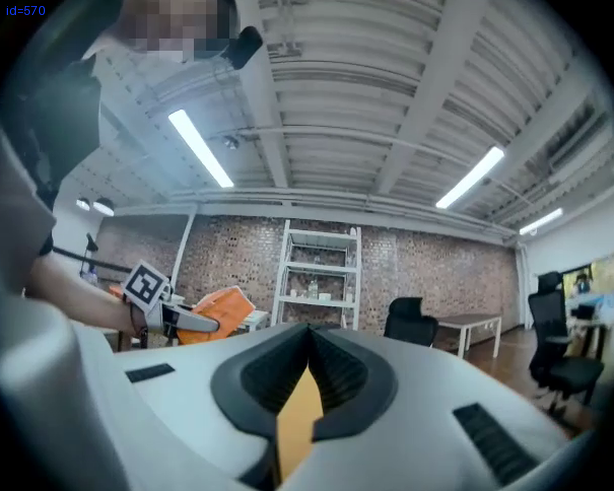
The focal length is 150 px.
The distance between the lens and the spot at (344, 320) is 2.06 meters.
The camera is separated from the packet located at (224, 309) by 0.28 meters.
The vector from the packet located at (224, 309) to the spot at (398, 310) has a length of 1.22 meters.
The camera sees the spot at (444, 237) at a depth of 2.51 meters.
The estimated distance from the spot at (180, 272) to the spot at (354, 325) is 3.17 meters.
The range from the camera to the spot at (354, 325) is 1.59 meters.
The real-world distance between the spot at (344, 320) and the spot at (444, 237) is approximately 2.61 meters.
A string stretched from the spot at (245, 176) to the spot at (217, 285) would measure 2.00 meters.
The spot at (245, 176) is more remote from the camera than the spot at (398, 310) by 1.50 meters.
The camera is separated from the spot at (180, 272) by 2.46 meters.
